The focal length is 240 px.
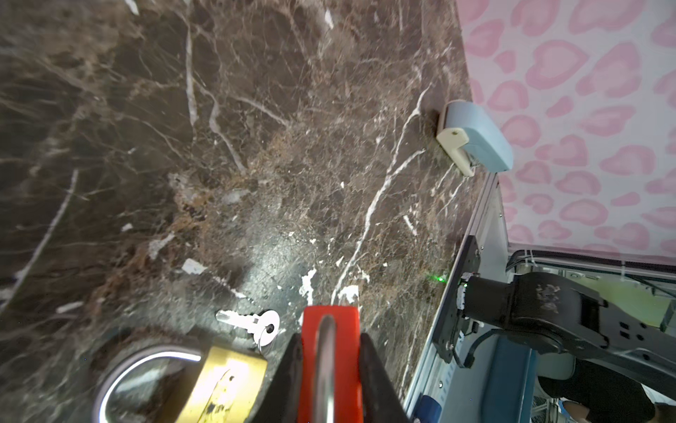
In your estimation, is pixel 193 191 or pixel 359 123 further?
pixel 359 123

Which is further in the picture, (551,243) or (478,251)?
(551,243)

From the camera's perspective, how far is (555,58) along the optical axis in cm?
38.9

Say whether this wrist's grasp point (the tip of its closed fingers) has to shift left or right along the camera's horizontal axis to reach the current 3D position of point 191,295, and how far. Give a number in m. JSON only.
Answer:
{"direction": "left", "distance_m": 0.072}

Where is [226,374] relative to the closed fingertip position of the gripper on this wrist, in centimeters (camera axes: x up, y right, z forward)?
(-2.8, -5.2, 2.9)

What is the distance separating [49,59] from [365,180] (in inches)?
7.62

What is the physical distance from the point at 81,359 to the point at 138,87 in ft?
0.37

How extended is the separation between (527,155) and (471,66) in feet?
0.70

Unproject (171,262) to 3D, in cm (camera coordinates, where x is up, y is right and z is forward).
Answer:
(-2.4, -7.9, 11.9)

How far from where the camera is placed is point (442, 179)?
0.34 meters

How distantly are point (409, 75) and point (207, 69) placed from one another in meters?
0.22

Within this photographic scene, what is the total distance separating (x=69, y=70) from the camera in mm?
93

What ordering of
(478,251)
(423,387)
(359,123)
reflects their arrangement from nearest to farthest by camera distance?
(359,123), (423,387), (478,251)

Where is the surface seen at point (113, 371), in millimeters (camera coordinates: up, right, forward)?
(-62, -89, 97)

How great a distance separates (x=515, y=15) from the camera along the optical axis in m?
0.39

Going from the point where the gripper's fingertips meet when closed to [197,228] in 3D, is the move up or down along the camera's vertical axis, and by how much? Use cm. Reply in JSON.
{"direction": "up", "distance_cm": 4.2}

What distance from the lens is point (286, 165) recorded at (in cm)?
16.2

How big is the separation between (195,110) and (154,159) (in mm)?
31

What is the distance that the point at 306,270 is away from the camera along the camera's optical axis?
0.18 m

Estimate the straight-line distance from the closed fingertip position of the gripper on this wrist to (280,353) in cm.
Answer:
8.8

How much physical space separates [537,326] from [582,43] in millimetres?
405

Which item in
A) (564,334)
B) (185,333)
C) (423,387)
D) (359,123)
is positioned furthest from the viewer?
(423,387)

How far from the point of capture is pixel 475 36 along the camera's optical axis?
42.7 centimetres

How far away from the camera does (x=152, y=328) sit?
114 millimetres

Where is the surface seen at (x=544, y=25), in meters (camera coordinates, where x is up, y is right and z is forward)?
(0.274, 0.343, 0.374)

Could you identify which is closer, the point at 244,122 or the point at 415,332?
the point at 244,122

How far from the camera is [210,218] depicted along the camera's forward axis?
0.13 meters
